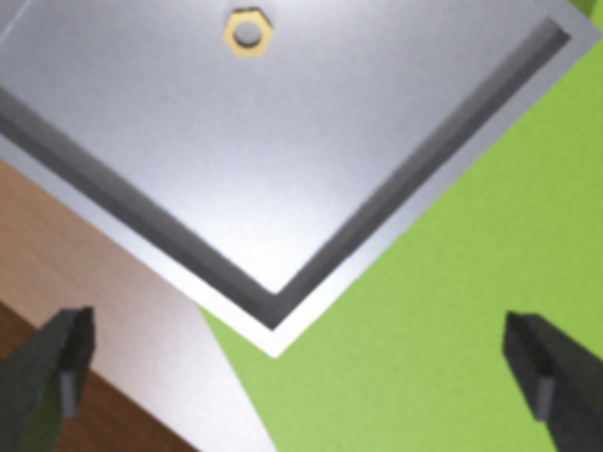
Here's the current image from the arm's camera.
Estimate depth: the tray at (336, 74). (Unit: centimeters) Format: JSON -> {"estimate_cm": 32.4}
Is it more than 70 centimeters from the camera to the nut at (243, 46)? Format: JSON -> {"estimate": false}
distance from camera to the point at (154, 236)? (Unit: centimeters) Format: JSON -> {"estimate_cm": 34.6}
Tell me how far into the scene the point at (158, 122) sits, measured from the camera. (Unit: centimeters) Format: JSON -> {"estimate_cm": 33.1}
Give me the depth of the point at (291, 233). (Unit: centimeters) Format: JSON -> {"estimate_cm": 35.3}
